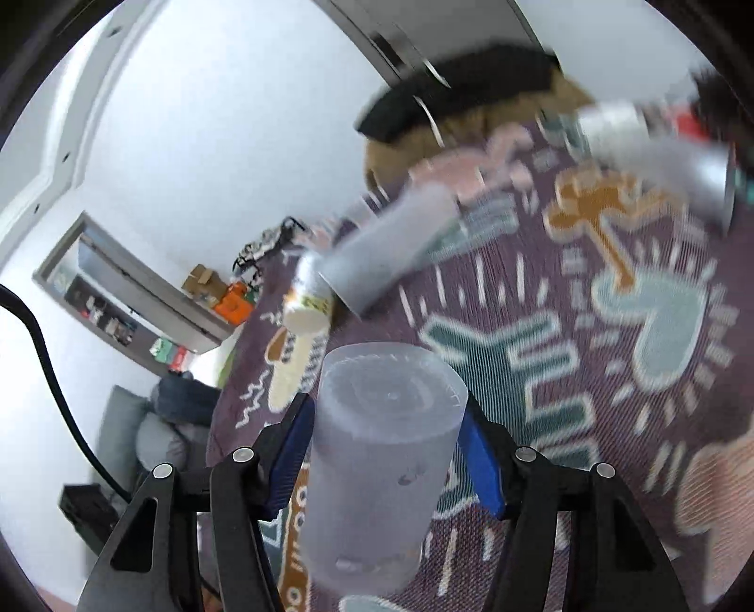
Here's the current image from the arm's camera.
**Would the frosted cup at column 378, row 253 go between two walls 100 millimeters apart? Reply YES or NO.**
YES.

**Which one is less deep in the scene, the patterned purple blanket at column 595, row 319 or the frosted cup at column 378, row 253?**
Going with the patterned purple blanket.

